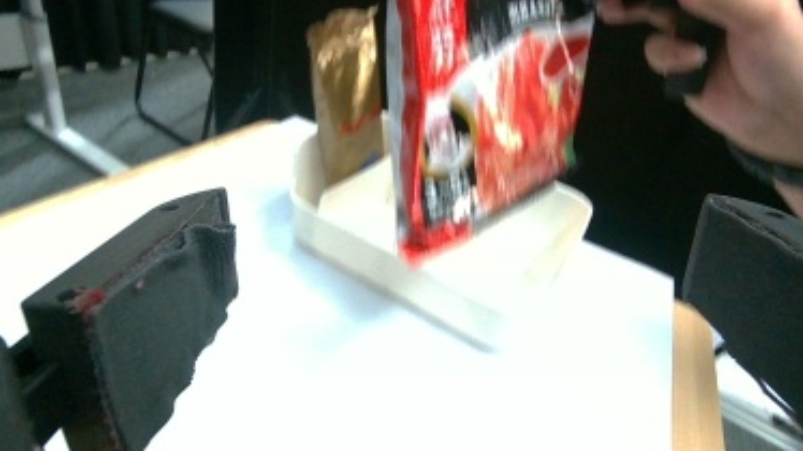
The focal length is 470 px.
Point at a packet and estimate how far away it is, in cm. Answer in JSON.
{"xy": [338, 37], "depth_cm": 37.6}
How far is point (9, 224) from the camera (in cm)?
36.8
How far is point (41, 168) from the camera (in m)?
1.441
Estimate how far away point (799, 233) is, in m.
0.073
